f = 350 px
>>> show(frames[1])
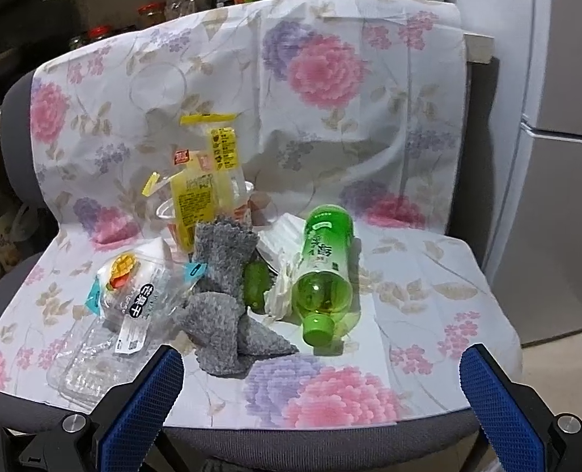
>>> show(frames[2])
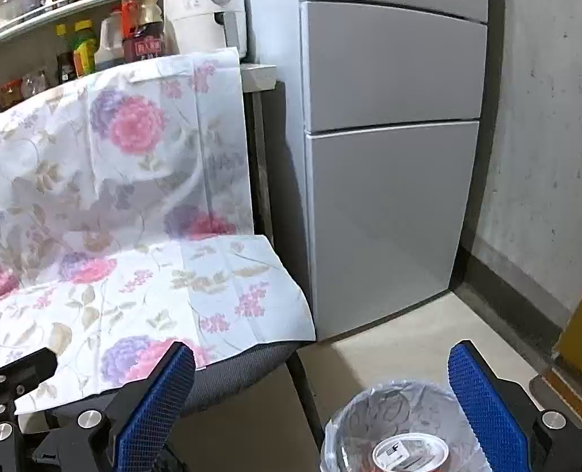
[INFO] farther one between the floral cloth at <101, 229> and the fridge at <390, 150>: fridge
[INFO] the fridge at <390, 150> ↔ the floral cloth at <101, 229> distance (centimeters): 63.4
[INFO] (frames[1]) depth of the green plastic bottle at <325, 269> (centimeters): 33.9
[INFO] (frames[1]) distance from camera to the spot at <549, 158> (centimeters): 47.1
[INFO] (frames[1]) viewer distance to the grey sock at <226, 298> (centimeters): 33.2
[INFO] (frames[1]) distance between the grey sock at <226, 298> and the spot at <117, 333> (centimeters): 14.7
